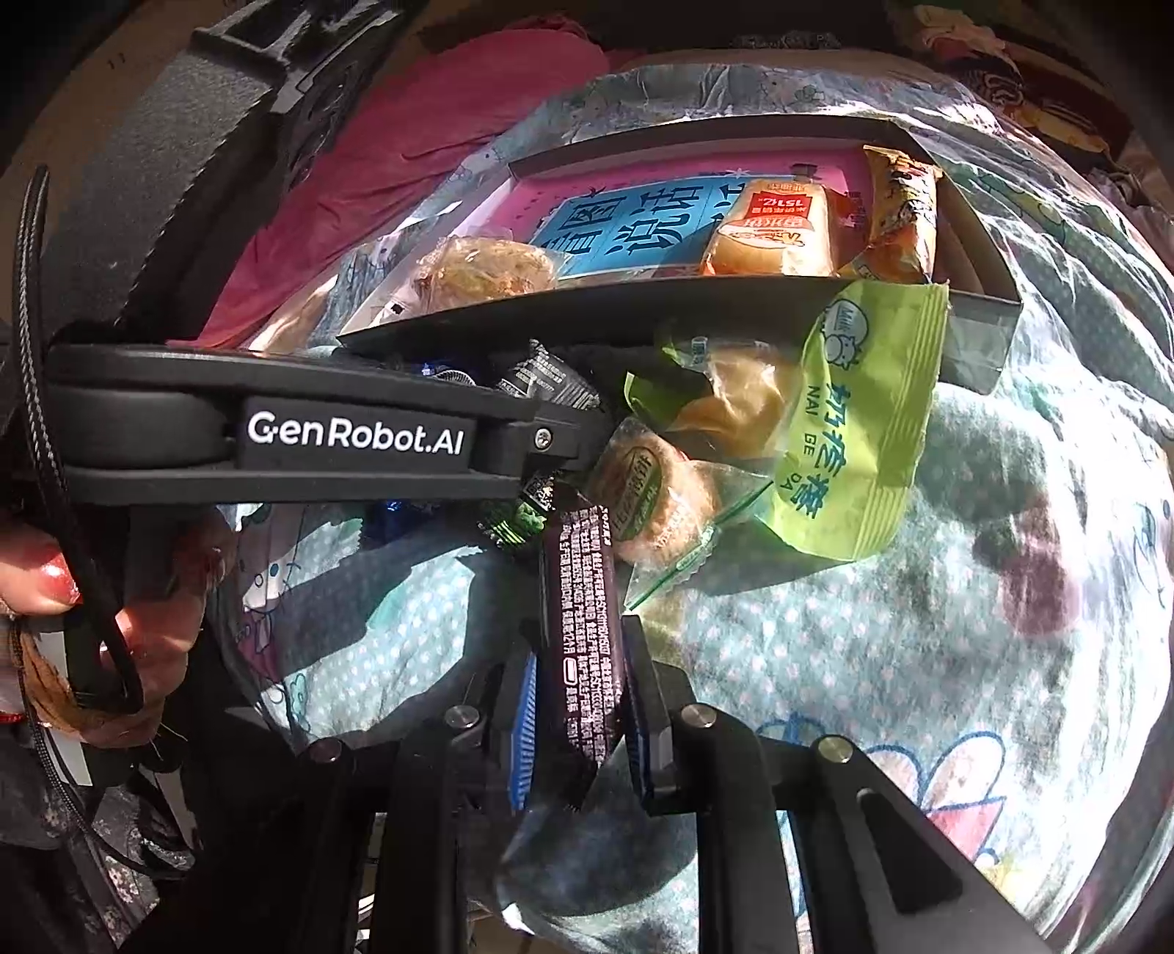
Input: From the camera's viewpoint, should the green milk-snack packet at pixel x=845, y=468 be moved left or right to close the sideways gap to the dark chocolate bar at pixel x=580, y=607?
Output: left
Input: Pushing the box at pixel x=764, y=306 from its left side in the image, would it travel toward the edge or the middle of the photo?
Output: the edge
Input: Moving a pointer leftward across the image, is the green milk-snack packet at pixel x=845, y=468 reached after the dark chocolate bar at pixel x=580, y=607?
Output: no
